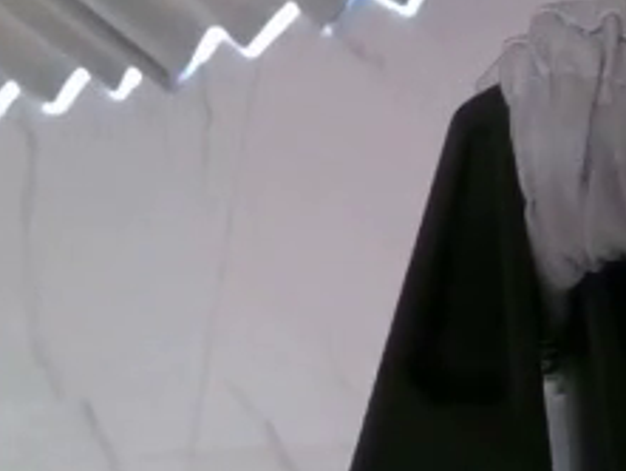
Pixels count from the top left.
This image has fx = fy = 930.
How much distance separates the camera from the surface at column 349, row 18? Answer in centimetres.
around 176.6 centimetres

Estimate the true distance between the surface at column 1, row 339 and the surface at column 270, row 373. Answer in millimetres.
around 633 millimetres

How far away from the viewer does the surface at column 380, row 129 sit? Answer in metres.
around 1.627 metres

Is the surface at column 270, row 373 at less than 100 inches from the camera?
yep

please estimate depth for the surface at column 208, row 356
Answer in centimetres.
around 162.2 centimetres

